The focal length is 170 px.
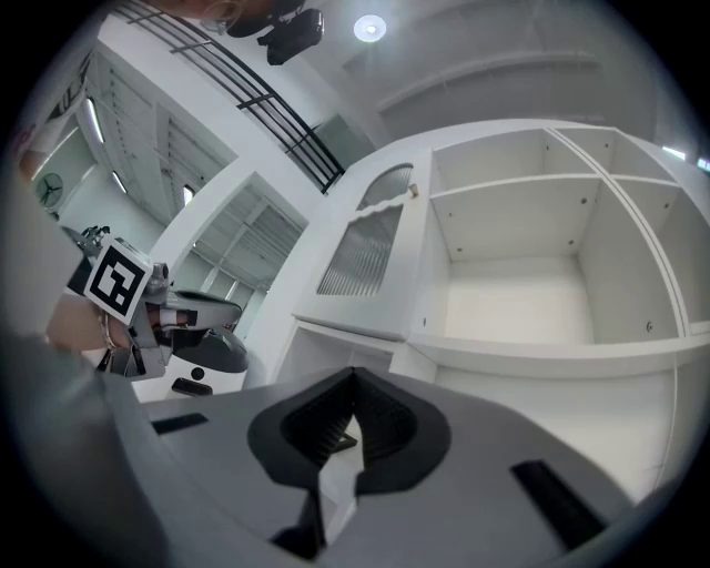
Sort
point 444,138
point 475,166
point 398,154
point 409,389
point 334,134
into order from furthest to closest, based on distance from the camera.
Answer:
point 334,134
point 398,154
point 444,138
point 475,166
point 409,389

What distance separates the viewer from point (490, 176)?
43.2 cm

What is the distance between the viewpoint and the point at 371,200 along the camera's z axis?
47.2 cm

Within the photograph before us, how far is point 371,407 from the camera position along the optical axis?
0.083 meters

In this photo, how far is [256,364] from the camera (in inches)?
34.18

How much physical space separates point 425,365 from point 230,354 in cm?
73.6

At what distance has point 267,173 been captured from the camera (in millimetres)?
1372

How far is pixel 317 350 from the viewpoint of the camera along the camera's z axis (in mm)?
411

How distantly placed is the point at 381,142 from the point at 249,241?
133.42 inches

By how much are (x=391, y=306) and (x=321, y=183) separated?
2446mm

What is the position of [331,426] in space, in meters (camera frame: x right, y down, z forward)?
(-0.015, 0.082, 0.079)

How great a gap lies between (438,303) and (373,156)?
2.291 meters

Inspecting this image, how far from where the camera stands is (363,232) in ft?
1.314

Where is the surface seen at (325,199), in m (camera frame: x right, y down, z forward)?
(-0.397, -1.067, 1.937)

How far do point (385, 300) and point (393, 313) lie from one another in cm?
2.7

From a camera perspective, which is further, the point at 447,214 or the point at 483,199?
the point at 447,214

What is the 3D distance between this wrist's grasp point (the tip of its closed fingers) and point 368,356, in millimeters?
416

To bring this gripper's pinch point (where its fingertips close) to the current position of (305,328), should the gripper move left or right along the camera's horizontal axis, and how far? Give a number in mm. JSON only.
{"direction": "left", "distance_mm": 108}

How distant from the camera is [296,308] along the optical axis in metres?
0.386

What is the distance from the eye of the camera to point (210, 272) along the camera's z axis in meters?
3.782

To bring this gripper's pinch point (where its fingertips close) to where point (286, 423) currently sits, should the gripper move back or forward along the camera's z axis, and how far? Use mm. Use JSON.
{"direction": "back", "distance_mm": 56}

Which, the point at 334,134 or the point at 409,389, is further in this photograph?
the point at 334,134

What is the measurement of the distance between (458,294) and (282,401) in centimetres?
48.4

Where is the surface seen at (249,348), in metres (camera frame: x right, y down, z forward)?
(-0.785, 0.469, 1.044)

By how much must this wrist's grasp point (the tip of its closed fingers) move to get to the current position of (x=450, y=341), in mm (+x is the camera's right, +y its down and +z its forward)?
(117, 14, 70)

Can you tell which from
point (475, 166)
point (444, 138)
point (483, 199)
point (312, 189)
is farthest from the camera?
point (312, 189)

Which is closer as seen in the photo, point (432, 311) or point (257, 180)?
point (432, 311)
